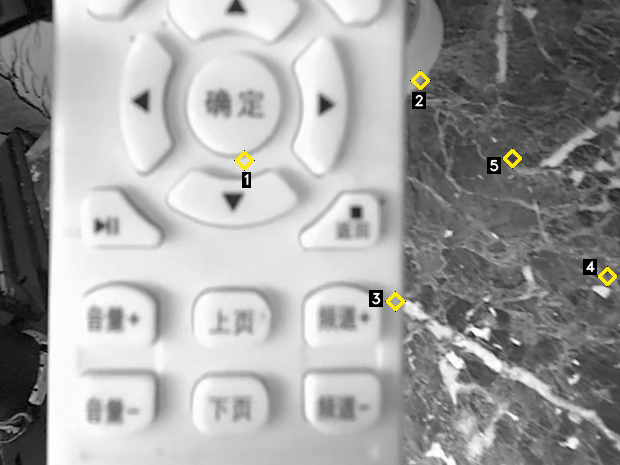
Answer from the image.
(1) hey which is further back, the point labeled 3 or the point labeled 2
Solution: the point labeled 2
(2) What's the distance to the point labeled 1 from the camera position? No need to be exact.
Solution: 8 cm
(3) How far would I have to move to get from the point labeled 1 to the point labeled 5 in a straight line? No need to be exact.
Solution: 26 cm
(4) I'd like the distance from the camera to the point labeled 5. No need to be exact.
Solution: 31 cm
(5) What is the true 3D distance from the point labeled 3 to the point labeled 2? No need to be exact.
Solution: 30 cm
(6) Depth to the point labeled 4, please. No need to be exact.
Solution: 27 cm
